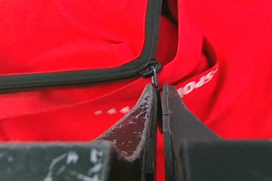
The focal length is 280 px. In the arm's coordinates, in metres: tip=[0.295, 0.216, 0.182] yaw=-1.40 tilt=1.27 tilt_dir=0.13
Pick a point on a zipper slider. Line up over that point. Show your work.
Zipper slider: pixel (151, 69)
Going straight down, the gripper lands at: (145, 132)
Offset right in the picture ~ -0.007 m (measured parallel to the ground, though from here the point appears right of the landing spot)
Offset up in the picture ~ 0.009 m
Picture right, in the arm's axes = (cos(yaw), sin(yaw)) = (cos(-1.40), sin(-1.40)) = (0.170, -0.985)
Picture up, in the arm's axes = (-sin(yaw), cos(yaw)) = (0.985, 0.170)
Move = offset right * picture right + offset up * picture up = -0.007 * (0.170, -0.985) + 0.009 * (0.985, 0.170) = (0.008, 0.008) m
Target = tip + move = (0.295, 0.216) + (0.008, 0.008) = (0.303, 0.224) m
Length of the move = sqrt(0.008**2 + 0.008**2) = 0.011 m
Lined up to begin with (within 0.02 m)? 0.011 < 0.02, so yes
